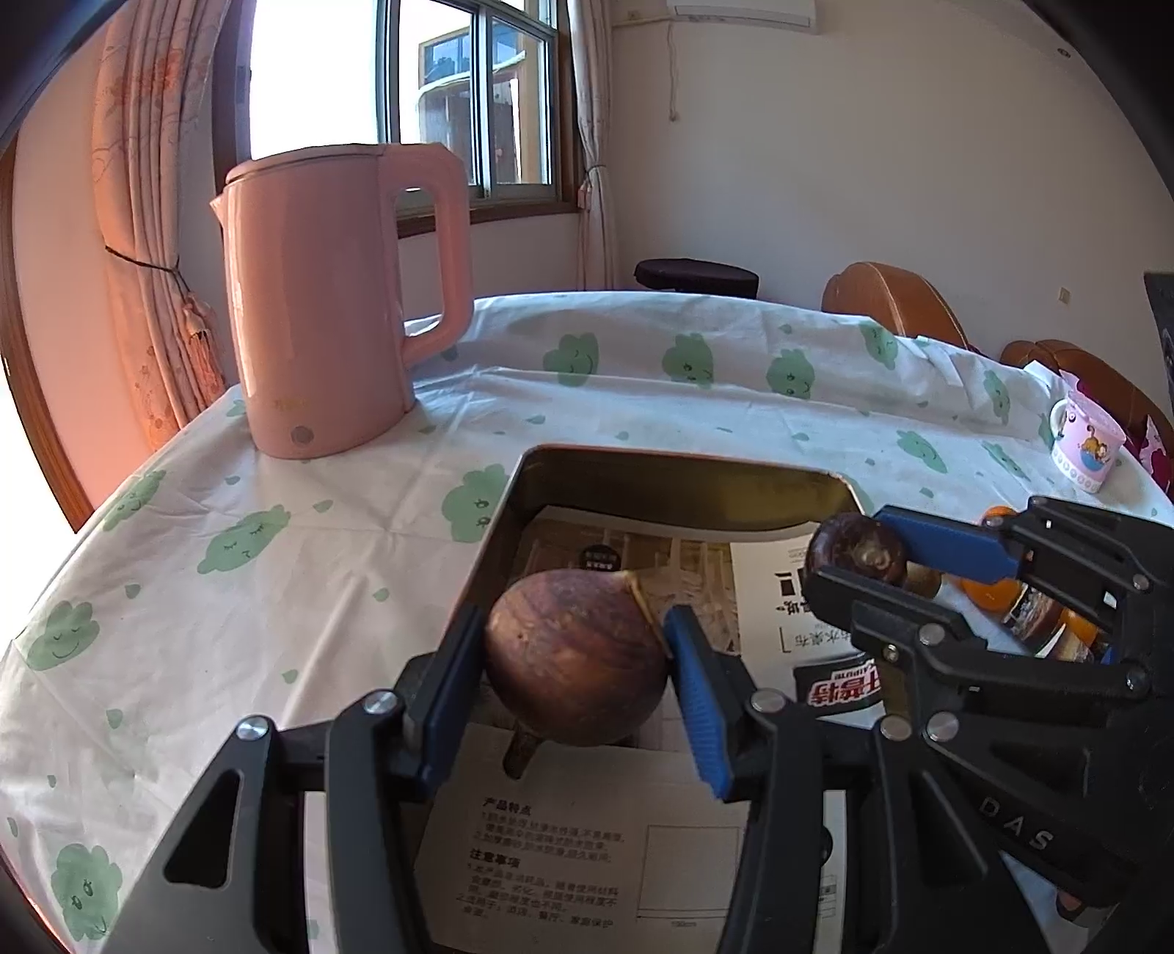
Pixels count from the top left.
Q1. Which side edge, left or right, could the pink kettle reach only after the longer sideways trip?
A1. Right.

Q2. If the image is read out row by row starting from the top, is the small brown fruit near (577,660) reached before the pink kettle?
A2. No.

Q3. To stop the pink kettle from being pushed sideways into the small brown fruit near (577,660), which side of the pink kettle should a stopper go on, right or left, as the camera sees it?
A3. Right.

